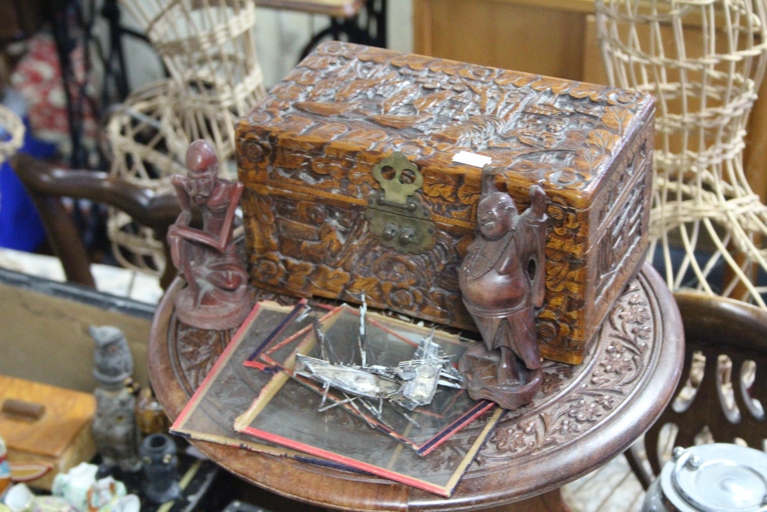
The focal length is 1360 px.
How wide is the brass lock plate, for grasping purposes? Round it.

5 cm

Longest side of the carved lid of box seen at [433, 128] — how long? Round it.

39 cm

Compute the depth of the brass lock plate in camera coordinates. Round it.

127 cm

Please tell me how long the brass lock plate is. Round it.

9 cm

